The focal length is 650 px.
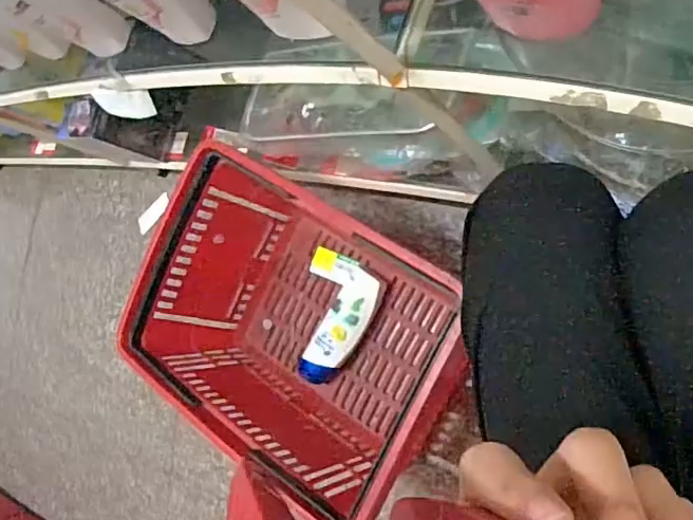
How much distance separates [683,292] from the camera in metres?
0.367

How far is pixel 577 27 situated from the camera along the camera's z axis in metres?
0.334

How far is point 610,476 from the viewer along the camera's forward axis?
0.151 metres

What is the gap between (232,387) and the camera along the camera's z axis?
89.3 centimetres

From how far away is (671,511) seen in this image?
0.497 feet

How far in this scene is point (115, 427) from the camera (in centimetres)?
110.3

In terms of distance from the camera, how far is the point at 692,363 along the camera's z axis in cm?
35.9
